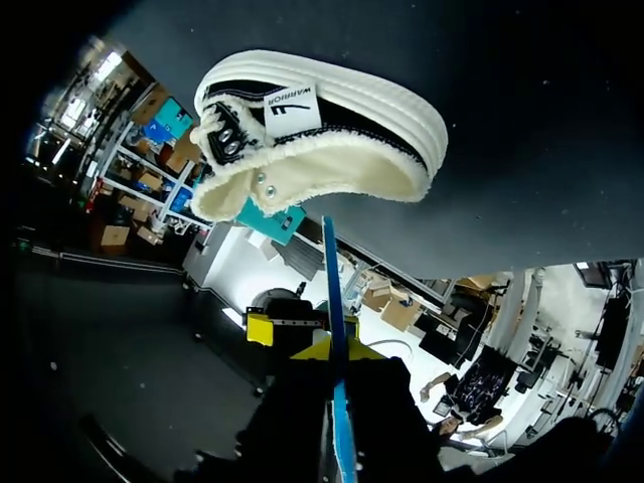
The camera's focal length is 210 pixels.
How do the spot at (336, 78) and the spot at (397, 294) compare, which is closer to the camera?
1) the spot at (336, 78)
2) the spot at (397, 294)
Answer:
1
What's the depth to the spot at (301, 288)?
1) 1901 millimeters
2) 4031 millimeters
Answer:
1
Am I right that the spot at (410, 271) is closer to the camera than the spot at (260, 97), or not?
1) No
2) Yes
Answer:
1
